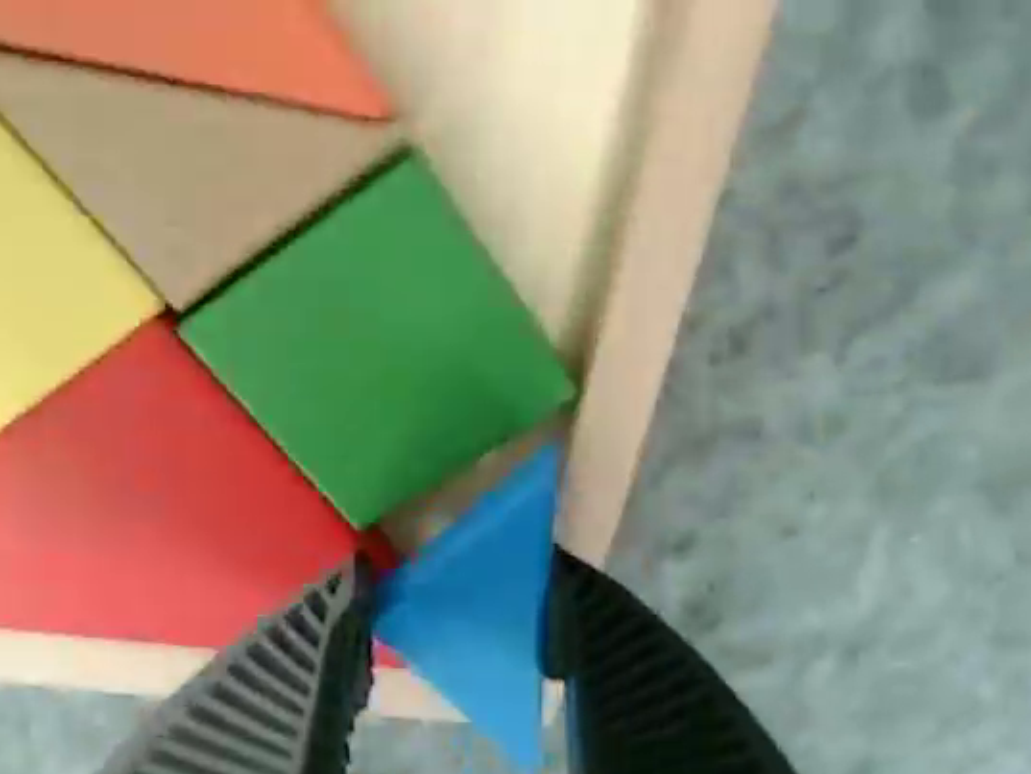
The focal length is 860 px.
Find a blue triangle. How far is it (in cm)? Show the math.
Position in the image: (477, 611)
Opposite edges: (379, 599), (544, 610)
Size in the image = √((544 − 379)² + (610 − 599)²) = 165 px
Actual size ≈ 2.2 cm
Depth = focal length × actual size ÷ size in the image = 860 × 2.2 ÷ 165 = 11.5 cm
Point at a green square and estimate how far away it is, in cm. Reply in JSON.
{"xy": [377, 346], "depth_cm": 10.6}
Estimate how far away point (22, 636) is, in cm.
12.3
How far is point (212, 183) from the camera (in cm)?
9.6
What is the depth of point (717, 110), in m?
0.098
